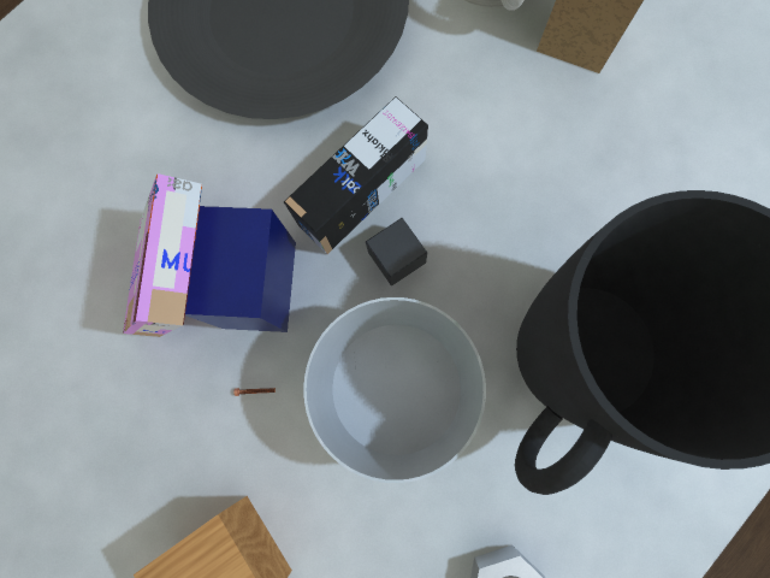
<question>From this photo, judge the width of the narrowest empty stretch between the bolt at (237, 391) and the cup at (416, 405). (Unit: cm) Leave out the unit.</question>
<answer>3</answer>
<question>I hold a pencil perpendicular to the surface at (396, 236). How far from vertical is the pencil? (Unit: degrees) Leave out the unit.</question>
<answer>0</answer>
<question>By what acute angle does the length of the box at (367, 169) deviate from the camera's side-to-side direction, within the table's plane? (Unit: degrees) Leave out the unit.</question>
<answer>45</answer>
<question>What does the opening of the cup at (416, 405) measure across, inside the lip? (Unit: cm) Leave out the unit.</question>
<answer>8</answer>
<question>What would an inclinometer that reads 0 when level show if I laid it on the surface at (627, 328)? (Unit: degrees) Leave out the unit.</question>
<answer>0</answer>
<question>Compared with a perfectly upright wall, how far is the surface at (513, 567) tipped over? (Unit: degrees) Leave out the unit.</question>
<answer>90</answer>
